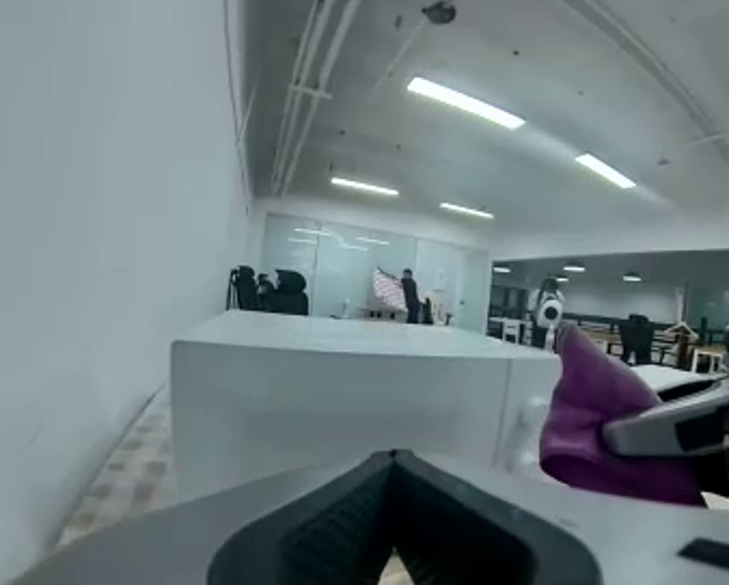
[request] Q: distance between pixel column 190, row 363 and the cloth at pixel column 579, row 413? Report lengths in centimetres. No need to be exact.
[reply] 31 centimetres
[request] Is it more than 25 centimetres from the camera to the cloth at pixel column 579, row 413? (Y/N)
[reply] N
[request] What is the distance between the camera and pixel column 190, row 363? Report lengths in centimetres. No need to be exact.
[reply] 27 centimetres
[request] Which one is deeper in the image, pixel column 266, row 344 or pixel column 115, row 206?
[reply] pixel column 115, row 206
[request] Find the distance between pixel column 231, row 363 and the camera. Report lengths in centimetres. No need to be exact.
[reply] 28 centimetres
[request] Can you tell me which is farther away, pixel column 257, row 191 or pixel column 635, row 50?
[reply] pixel column 257, row 191
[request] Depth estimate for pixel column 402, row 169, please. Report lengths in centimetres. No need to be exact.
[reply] 573 centimetres
